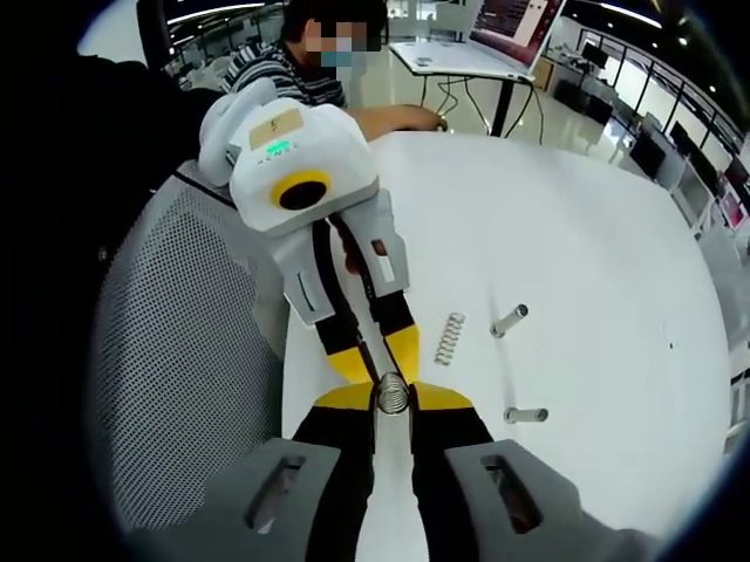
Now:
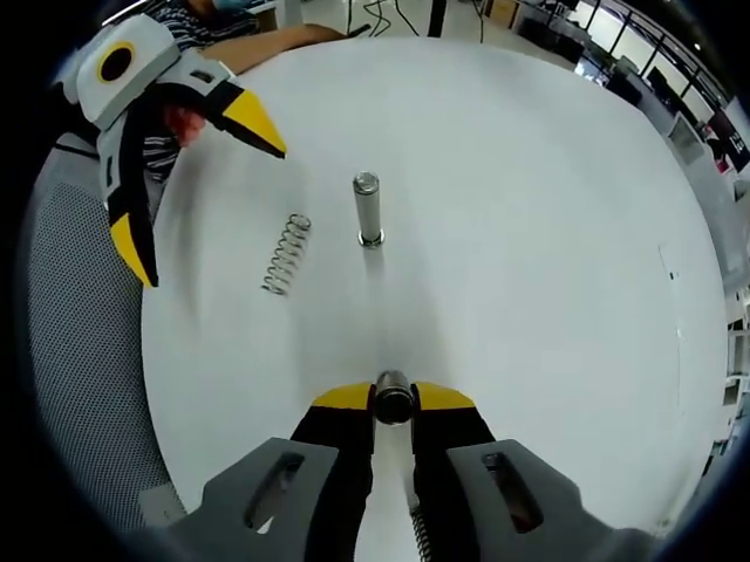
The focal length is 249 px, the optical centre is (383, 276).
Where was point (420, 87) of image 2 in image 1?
[513, 205]
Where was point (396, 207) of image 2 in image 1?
[511, 311]
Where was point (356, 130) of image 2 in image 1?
[480, 246]
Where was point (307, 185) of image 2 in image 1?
[455, 288]
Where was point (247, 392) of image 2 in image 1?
hidden
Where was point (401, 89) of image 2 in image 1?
[501, 207]
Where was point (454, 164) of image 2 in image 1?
[540, 280]
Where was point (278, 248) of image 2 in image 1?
[441, 332]
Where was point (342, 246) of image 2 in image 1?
[482, 335]
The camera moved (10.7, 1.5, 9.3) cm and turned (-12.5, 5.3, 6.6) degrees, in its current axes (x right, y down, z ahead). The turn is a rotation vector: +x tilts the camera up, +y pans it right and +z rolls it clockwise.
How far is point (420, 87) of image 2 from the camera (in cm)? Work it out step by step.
In image 1: (513, 205)
Lens distortion: too large to triangulate
Depth by eye ≈ 21.5 cm
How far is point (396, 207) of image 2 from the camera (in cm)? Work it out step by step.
In image 1: (511, 311)
Lens distortion: too large to triangulate
Depth by eye ≈ 16.3 cm
